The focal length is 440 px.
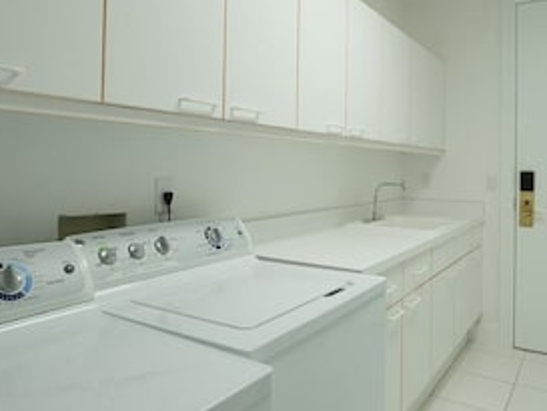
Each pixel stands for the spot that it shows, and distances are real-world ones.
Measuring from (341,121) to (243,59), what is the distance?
64 cm

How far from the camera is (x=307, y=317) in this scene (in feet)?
3.39

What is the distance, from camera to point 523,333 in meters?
2.91

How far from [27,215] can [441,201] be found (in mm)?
2687

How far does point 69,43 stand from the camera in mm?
925

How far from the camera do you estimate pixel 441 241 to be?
86.9 inches

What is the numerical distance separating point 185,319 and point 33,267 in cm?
37

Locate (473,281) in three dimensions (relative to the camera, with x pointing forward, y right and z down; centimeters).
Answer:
(288, 134, 48)

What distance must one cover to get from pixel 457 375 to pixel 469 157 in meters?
1.43

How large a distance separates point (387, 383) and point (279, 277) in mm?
683

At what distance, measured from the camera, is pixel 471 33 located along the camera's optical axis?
296cm

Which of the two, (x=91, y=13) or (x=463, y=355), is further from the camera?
(x=463, y=355)

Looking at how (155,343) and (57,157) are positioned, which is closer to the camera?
(155,343)

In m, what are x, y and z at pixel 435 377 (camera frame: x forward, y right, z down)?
(2.35, 0.87, 0.88)

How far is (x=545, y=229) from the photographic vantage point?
110 inches

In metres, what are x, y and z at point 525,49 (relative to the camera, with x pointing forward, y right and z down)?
(2.74, 1.70, -1.05)

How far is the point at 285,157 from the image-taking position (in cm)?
213

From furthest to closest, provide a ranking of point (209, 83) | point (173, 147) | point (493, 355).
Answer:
point (493, 355), point (173, 147), point (209, 83)

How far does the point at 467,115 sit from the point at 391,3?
98cm

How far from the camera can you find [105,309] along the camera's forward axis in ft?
3.64

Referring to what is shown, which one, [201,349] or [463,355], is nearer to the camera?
[201,349]

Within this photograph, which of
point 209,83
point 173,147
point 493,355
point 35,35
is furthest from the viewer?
point 493,355

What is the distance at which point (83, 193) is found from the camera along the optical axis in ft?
4.46
